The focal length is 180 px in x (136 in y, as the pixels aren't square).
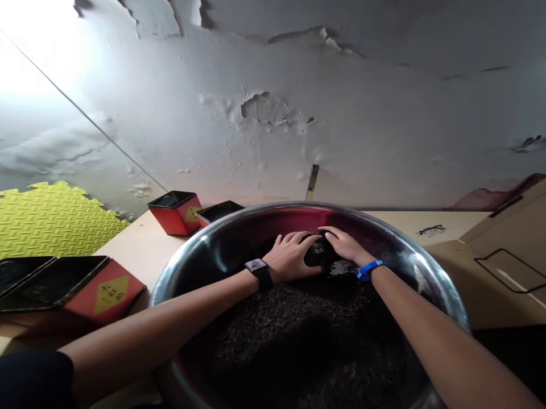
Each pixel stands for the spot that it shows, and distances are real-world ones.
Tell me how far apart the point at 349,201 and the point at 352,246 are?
582mm

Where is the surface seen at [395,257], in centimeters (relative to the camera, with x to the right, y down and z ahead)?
(33.7, 19.4, 44.5)

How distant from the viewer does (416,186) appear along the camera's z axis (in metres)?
0.836

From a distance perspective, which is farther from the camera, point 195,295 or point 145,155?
point 145,155

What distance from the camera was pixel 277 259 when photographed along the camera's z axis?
0.333m

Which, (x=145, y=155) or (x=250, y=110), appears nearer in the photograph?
(x=250, y=110)

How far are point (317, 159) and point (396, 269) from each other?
1.902ft

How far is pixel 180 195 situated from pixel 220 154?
26.0 centimetres

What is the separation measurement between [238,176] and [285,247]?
54.8cm

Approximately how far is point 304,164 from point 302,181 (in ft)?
0.338

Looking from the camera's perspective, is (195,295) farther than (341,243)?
No

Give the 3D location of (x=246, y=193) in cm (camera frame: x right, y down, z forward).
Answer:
(-12.1, -7.0, 87.9)

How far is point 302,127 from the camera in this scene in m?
0.633

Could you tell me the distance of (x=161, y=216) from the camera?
0.665 metres

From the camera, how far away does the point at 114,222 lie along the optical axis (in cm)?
99.0

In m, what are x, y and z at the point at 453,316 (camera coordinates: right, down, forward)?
(0.318, 0.263, 0.269)

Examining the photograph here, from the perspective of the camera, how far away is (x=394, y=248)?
445mm

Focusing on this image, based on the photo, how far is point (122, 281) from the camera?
0.468 meters

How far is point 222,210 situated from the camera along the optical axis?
636mm

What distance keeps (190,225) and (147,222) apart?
0.735 ft

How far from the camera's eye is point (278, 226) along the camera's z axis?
588 millimetres

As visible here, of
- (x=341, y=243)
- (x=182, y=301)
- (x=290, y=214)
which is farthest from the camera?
(x=290, y=214)

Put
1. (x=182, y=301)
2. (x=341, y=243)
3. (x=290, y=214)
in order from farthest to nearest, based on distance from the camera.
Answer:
1. (x=290, y=214)
2. (x=341, y=243)
3. (x=182, y=301)
